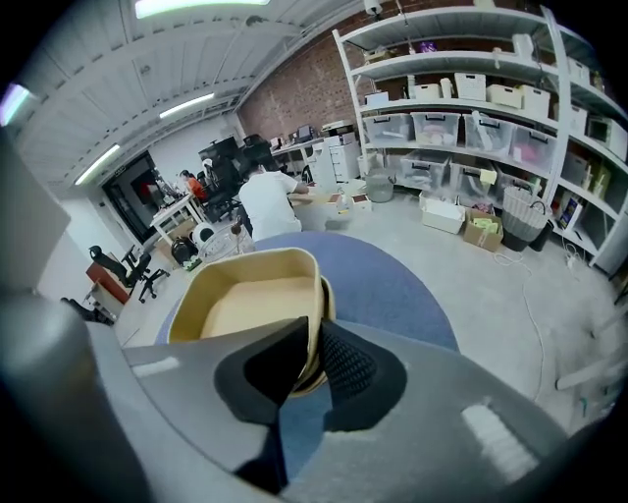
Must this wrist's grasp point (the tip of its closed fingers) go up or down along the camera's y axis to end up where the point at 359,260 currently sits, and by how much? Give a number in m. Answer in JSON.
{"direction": "up", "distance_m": 0.032}

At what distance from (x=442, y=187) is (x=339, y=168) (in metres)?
1.402

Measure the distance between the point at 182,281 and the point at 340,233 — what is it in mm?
1985

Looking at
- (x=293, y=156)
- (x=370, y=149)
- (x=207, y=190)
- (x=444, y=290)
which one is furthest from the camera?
(x=293, y=156)

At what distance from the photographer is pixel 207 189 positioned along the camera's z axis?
263.2 centimetres

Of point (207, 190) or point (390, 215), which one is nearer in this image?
point (390, 215)

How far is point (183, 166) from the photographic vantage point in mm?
3221

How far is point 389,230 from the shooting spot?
120.8 cm

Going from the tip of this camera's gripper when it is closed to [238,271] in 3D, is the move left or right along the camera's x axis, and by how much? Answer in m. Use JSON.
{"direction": "left", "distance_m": 0.075}

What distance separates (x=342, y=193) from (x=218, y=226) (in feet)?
7.300

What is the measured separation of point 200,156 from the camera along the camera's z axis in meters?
3.355

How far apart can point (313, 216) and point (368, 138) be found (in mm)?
1195

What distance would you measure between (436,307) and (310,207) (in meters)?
1.244

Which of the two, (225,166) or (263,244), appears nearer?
(263,244)

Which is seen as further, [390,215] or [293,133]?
[293,133]

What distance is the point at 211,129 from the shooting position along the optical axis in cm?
328.1

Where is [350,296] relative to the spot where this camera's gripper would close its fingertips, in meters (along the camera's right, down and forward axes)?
(0.056, 0.010, 0.079)

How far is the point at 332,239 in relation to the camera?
285mm

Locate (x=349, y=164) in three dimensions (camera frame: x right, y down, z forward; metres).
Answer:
(0.527, -1.198, 1.961)

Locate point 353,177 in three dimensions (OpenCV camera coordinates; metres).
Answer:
(0.610, -1.061, 2.091)

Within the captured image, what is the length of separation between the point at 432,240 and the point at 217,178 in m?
3.334

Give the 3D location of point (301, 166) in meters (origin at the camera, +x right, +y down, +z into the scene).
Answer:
(-0.267, -1.860, 3.174)

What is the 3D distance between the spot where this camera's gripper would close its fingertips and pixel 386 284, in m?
0.128

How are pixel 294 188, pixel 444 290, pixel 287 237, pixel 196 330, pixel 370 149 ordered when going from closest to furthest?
pixel 196 330
pixel 287 237
pixel 444 290
pixel 294 188
pixel 370 149

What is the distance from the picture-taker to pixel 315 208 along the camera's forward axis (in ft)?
4.201

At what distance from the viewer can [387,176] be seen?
137.3 centimetres

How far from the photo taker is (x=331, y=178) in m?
2.135
